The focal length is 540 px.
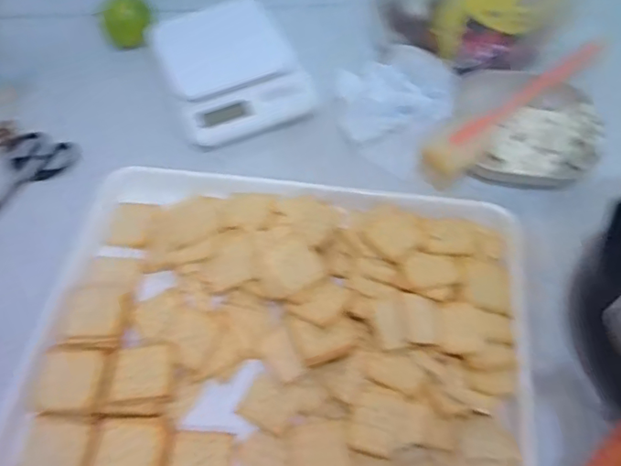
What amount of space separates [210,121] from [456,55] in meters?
0.278

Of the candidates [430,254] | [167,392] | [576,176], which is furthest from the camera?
[576,176]

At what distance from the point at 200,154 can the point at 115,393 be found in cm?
25.0

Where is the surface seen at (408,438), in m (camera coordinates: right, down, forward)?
(0.070, 0.146, 0.388)

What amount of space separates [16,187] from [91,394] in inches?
10.28

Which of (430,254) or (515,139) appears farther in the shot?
(515,139)

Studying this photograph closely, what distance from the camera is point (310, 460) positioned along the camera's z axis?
15.47 inches

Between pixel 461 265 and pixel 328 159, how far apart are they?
0.591 feet

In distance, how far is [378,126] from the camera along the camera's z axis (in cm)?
57.2

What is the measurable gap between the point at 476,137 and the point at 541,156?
0.065 meters

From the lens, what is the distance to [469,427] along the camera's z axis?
1.332 ft

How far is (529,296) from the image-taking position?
0.469 metres

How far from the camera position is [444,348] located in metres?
0.425

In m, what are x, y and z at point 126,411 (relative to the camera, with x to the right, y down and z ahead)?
(-0.139, 0.134, 0.406)

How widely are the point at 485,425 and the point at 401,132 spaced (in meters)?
0.298

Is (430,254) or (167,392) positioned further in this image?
(430,254)

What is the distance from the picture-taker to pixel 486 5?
537 millimetres

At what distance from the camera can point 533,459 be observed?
0.401m

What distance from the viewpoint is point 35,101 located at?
0.598 meters

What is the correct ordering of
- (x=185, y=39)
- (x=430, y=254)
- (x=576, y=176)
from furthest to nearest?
(x=185, y=39) > (x=576, y=176) > (x=430, y=254)

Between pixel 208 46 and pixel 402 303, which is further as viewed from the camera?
pixel 208 46

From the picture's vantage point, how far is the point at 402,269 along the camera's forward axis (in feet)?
1.517

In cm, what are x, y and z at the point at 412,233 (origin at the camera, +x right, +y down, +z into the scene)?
(9.2, 0.0, 48.6)
